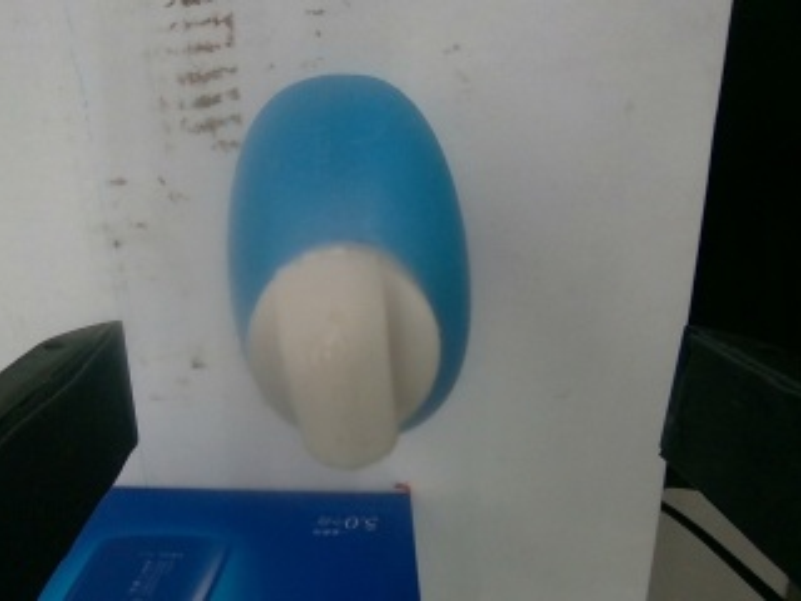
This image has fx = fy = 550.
Looking at the blue box at <176, 544> and the bottle at <349, 266>, the one further back is the blue box.
The estimated distance from the white cap at <341, 331> to the blue box at <176, 544> is 237 mm.
